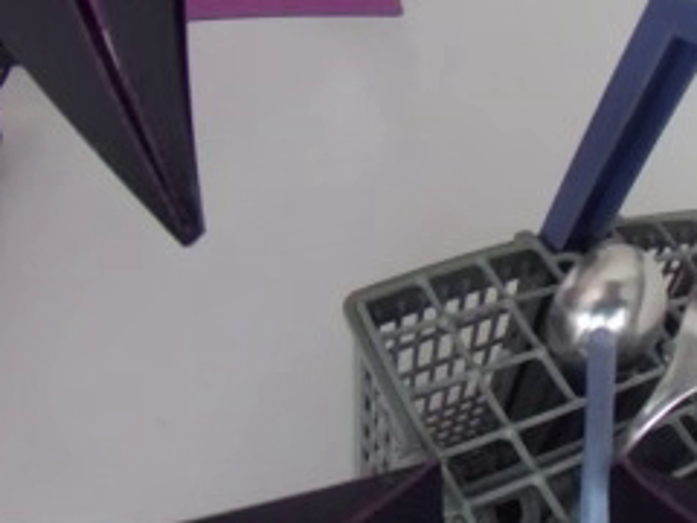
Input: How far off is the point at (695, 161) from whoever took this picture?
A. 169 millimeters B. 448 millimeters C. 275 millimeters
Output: B
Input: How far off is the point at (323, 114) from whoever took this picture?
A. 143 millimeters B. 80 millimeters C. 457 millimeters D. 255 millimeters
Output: C
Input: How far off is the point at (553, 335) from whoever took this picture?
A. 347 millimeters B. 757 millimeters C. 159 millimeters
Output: C
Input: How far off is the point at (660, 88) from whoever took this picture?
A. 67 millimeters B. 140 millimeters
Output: B
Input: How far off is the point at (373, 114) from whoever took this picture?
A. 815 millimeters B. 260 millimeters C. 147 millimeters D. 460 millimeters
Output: D
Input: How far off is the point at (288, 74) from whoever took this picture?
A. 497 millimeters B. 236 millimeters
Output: A
